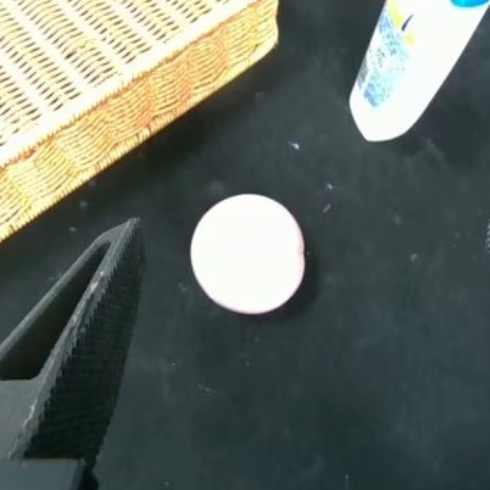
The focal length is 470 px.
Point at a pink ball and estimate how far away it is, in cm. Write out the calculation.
Pixel: (247, 240)
Edges: (247, 194), (247, 313)
Apparent size = 313 - 194 = 119 px
Actual size ~ 6.7 cm
Distance = focal length * actual size / apparent size = 470 * 6.7 / 119 = 26.5 cm
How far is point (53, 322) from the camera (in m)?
0.085
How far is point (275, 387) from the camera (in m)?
0.272
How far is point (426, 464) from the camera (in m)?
0.265
